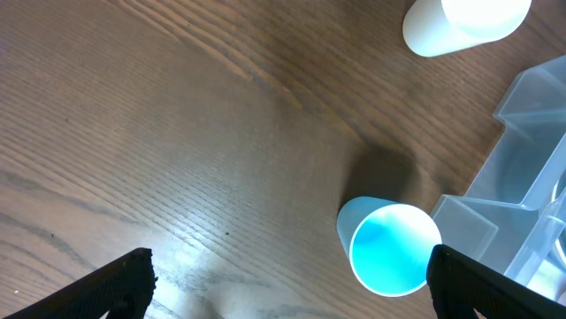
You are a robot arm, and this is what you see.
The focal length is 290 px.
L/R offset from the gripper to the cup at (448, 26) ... 0.129 m right
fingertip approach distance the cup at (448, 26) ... 0.176 m
